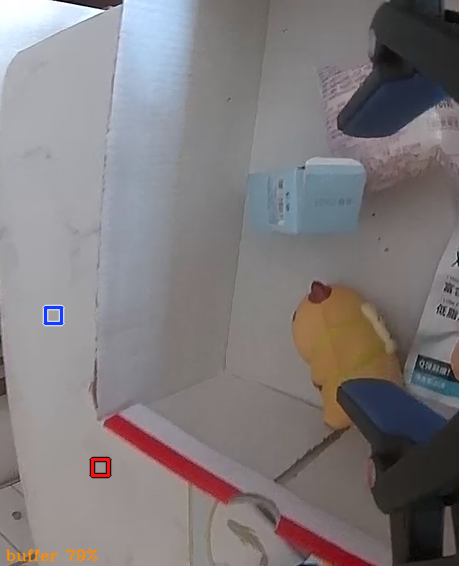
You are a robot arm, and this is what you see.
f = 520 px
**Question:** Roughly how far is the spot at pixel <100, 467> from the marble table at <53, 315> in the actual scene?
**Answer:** ~0.160 m

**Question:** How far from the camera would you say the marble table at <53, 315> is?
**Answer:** About 0.499 m from the camera.

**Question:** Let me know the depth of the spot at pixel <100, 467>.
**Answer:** Looks like 0.500 m.

